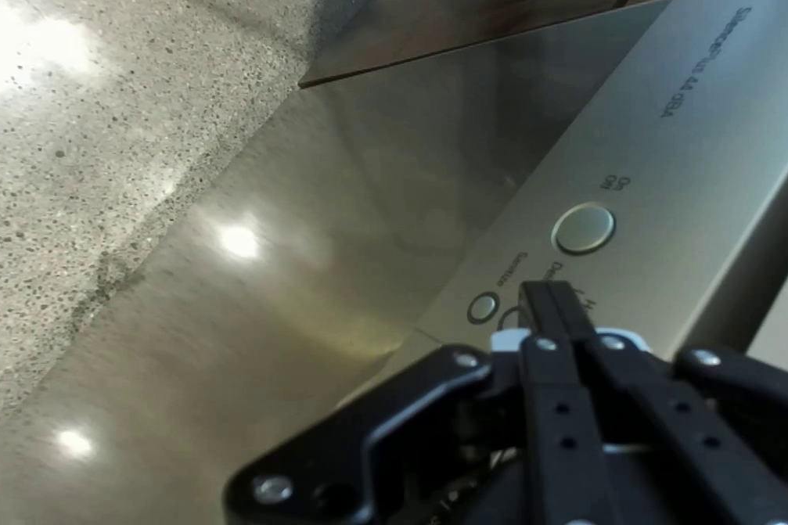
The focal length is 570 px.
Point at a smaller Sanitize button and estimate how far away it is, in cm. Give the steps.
Pixel: (483, 307)
Opposite edges: (469, 321), (496, 294)
Size in pixels = sqrt((496 - 469)^2 + (321 - 294)^2) = 38 px
Physical size: about 1.4 cm
Depth = focal length * physical size / size in pixels = 570 * 1.4 / 38 = 21.0 cm
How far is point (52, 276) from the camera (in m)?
0.76
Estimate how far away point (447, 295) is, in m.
0.22
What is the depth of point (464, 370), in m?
0.12
